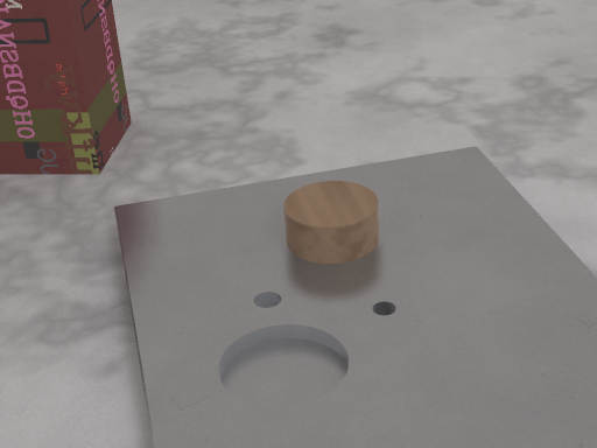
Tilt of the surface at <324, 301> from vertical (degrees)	90
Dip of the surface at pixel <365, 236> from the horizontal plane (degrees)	90
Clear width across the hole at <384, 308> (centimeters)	0.6
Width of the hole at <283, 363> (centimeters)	3.1
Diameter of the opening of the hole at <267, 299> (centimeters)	0.7
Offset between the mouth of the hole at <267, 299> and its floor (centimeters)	0.3
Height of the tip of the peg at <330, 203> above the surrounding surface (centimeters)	1.1
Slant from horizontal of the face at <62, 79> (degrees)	90
